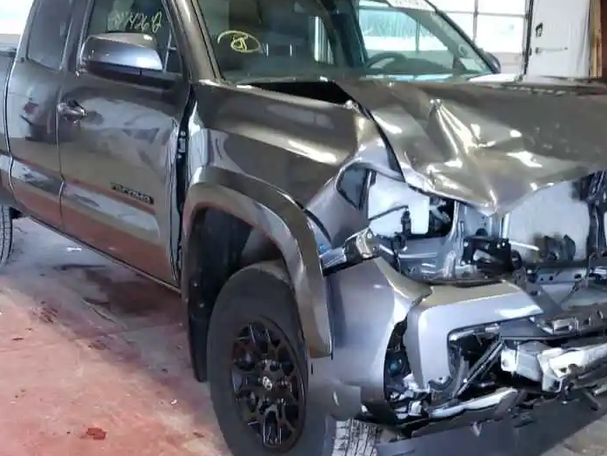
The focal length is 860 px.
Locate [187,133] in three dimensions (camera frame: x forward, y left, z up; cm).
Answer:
(308, 40, 33)

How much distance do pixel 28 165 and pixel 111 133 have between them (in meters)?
1.00

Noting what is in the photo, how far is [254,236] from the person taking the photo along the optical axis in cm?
282

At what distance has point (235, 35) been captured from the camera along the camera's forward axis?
3.37 m

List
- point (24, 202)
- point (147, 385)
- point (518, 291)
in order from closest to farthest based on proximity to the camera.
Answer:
1. point (518, 291)
2. point (147, 385)
3. point (24, 202)

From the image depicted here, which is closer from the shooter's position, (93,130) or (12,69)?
(93,130)

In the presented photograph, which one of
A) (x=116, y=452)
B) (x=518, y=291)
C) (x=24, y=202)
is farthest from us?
(x=24, y=202)

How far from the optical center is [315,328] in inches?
91.4

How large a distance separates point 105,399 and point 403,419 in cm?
175

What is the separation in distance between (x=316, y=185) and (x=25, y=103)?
238 cm

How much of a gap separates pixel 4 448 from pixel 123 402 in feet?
1.78

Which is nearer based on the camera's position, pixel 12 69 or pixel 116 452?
pixel 116 452

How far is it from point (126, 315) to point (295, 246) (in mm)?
2549

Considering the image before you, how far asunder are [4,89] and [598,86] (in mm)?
2925

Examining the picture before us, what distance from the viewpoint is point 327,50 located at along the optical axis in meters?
3.66

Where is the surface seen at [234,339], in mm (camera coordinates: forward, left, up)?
(2824, 225, -366)

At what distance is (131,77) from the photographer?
340 cm

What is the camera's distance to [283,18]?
11.8 feet

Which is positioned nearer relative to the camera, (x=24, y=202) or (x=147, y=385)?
(x=147, y=385)

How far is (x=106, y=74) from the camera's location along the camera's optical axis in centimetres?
350

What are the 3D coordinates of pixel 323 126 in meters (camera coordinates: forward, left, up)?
(2.43, -0.06, 0.28)

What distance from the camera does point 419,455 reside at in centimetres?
237

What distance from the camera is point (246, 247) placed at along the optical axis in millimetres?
2899
